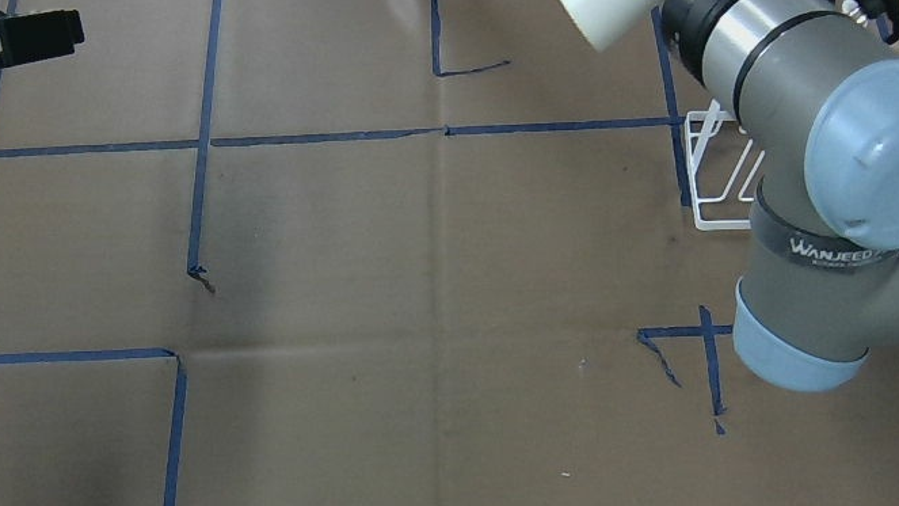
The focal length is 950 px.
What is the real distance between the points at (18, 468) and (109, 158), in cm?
33.8
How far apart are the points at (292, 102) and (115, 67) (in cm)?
20.9
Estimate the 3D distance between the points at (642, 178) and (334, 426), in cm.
39.4
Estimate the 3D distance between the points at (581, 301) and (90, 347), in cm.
47.0
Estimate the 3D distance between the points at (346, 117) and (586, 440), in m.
0.43
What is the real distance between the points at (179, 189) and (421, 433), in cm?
36.8
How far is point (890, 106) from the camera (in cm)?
41.5
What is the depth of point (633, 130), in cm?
97.3
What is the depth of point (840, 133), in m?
0.43
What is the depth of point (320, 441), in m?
0.85
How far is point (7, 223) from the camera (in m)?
0.97
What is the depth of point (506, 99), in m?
0.99
